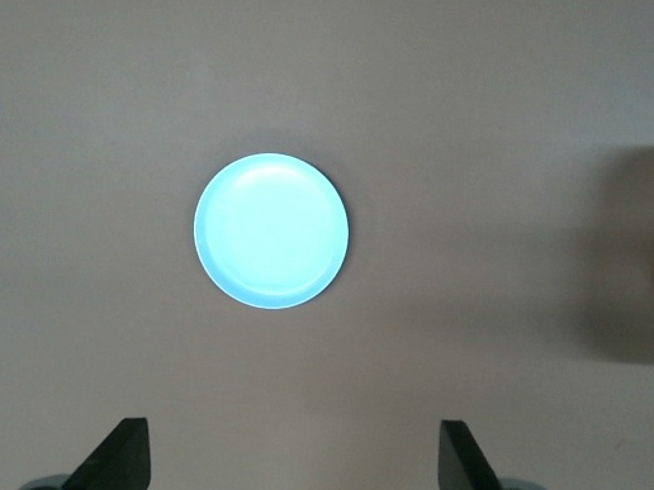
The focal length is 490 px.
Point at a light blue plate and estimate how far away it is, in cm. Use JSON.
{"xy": [271, 226], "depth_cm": 59.6}
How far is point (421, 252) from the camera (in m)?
0.59
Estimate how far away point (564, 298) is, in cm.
58.8
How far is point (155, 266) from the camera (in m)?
0.62
